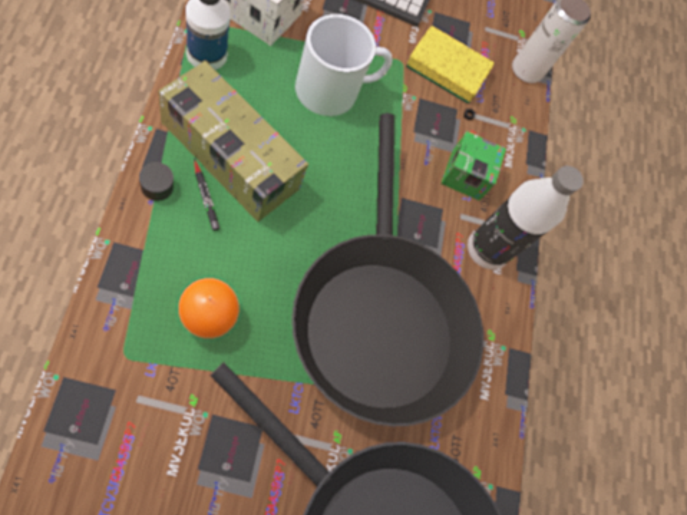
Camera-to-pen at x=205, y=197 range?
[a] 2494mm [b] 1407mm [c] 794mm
[c] 794mm

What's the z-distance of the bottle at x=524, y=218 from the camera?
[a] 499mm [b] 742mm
[b] 742mm

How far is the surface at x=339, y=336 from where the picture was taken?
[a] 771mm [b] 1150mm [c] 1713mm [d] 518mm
[a] 771mm

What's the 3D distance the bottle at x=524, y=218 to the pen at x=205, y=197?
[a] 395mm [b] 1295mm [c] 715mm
[a] 395mm

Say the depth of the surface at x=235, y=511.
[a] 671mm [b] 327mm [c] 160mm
[a] 671mm

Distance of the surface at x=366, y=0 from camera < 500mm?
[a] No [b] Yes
[a] No

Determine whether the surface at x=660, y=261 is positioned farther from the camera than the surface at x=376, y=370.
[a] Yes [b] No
[a] Yes

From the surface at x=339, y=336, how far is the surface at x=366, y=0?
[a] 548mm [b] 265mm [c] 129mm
[a] 548mm

